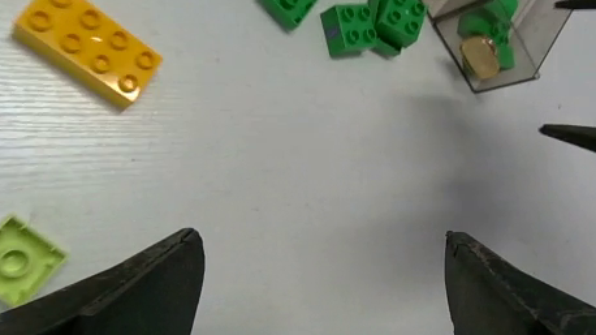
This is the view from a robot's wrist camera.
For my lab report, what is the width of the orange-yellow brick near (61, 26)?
roughly 3.4 cm
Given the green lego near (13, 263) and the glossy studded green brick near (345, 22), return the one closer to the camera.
the green lego
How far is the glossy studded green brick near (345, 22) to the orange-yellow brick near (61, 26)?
roughly 18.3 cm
